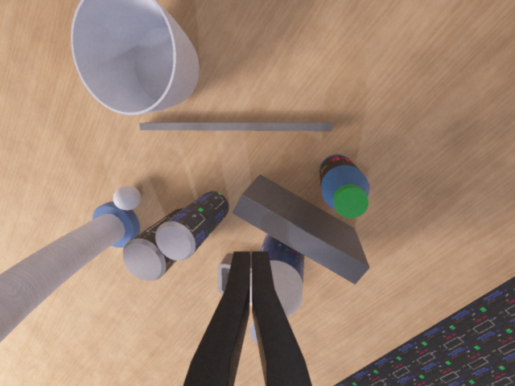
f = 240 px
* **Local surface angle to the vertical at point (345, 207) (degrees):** 90
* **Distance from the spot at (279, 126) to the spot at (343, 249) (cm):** 18.2
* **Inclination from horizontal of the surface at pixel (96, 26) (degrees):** 83
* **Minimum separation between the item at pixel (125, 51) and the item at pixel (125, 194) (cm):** 14.1
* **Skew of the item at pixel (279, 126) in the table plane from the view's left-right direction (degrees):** 0
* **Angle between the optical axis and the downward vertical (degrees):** 21
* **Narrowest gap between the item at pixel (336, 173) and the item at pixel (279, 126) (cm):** 3.4
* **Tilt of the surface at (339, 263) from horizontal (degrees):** 0
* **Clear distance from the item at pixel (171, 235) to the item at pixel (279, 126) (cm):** 9.9
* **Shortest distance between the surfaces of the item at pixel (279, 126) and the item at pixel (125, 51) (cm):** 2.1
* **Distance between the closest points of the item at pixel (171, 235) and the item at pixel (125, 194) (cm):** 10.6
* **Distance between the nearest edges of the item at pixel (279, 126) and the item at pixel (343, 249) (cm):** 6.7
